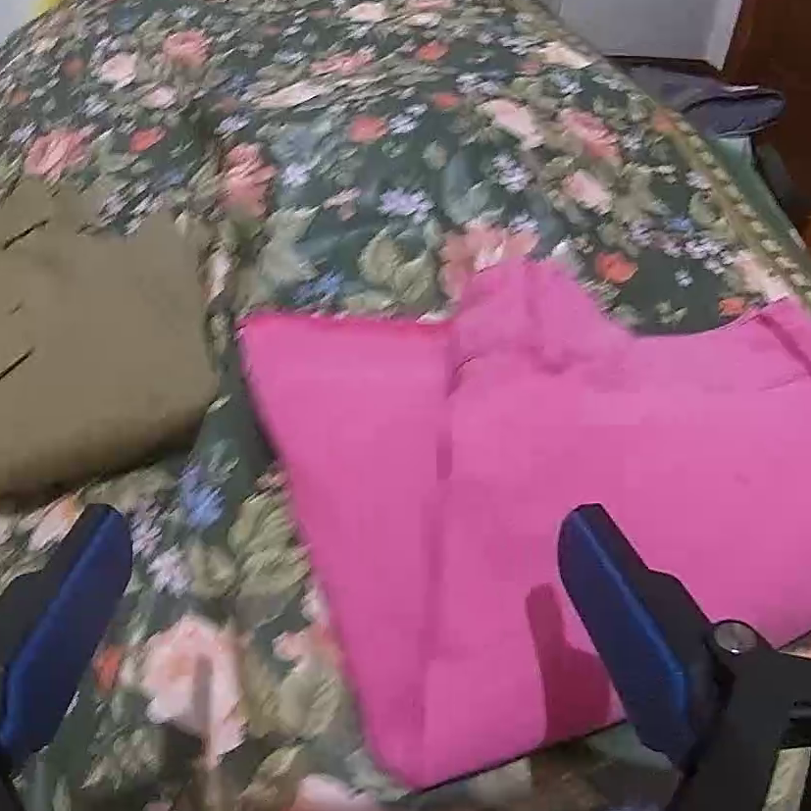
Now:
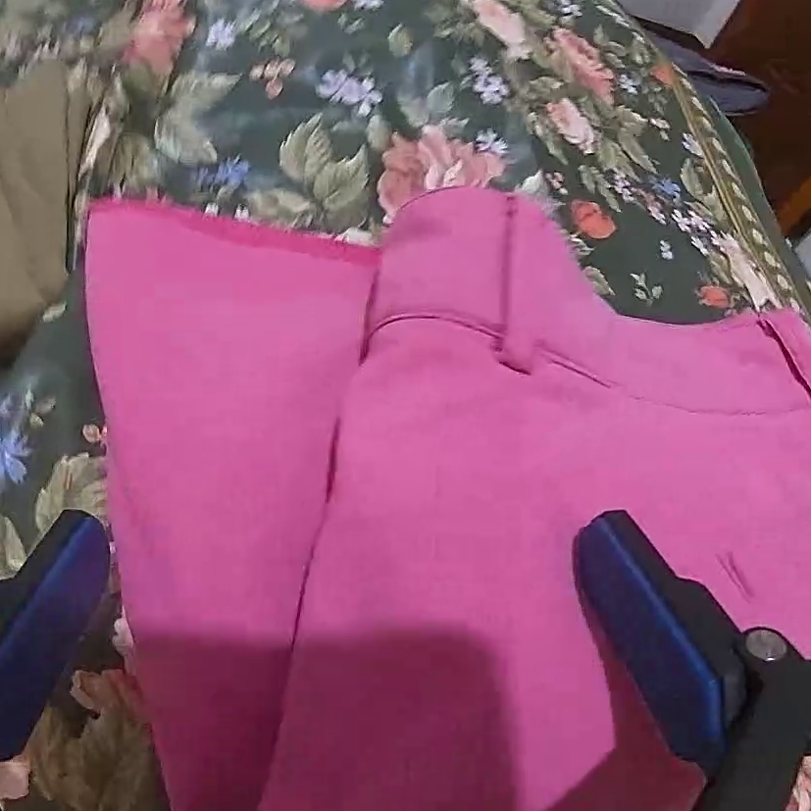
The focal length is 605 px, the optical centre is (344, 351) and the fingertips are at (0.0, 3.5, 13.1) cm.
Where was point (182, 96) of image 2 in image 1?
[276, 230]
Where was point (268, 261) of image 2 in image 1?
[375, 342]
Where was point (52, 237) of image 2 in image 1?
[197, 351]
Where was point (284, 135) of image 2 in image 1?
[361, 249]
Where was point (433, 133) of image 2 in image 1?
[477, 225]
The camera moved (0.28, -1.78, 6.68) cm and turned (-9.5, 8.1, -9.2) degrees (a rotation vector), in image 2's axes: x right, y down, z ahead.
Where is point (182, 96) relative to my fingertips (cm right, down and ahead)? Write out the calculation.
In image 1: (276, 230)
Lens distortion: too large to triangulate
Depth ≈ 24.0 cm
Right of the camera ≈ -7.1 cm
Down from the camera ≈ -11.1 cm
Offset = (right, down, depth) − fingertips = (-7.1, -11.1, 24.0) − (0.0, 3.5, 13.1) = (-7.1, -14.6, 10.9) cm
Between the fingers? no
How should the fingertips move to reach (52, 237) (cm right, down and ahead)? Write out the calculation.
In image 1: (197, 351)
Lens distortion: too large to triangulate
Depth ≈ 19.1 cm
Right of the camera ≈ -10.2 cm
Down from the camera ≈ -4.0 cm
Offset = (right, down, depth) − fingertips = (-10.2, -4.0, 19.1) − (0.0, 3.5, 13.1) = (-10.2, -7.5, 6.0) cm
Between the fingers? no
